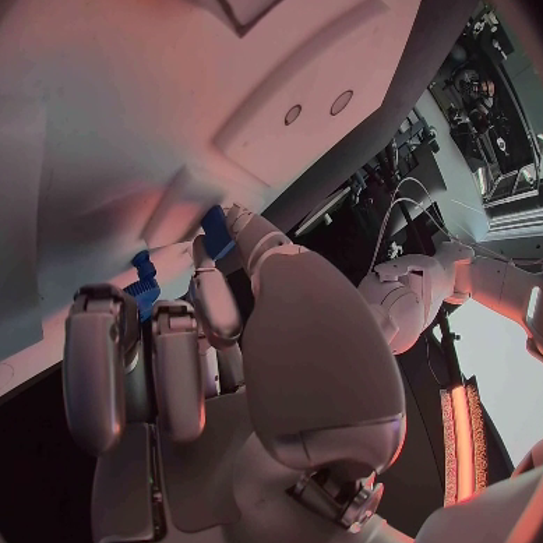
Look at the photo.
Prompt: Estimate depth: pixel [109, 249].
A. 37.4 centimetres
B. 78.9 centimetres
C. 8.4 centimetres
D. 17.7 centimetres
Response: C

Prompt: How far does the camera sit from pixel [327, 235]?
A. 373.9 centimetres
B. 249.1 centimetres
Response: B

Prompt: Identify whichever of pixel [309, 170] and pixel [291, 110] lies farther from the camera.
A. pixel [309, 170]
B. pixel [291, 110]
Response: A

Prompt: How far does the camera sit from pixel [143, 176]?
A. 6.8 centimetres
B. 2.3 centimetres
C. 4.0 centimetres
D. 1.4 centimetres
Response: A

Prompt: Tell me the distance from the viewpoint to pixel [345, 85].
A. 9.7 centimetres
B. 16.1 centimetres
C. 26.7 centimetres
Response: A

Prompt: i need the depth for pixel [291, 126]
A. 5.3 centimetres
B. 22.1 centimetres
C. 10.8 centimetres
D. 45.1 centimetres
Response: C

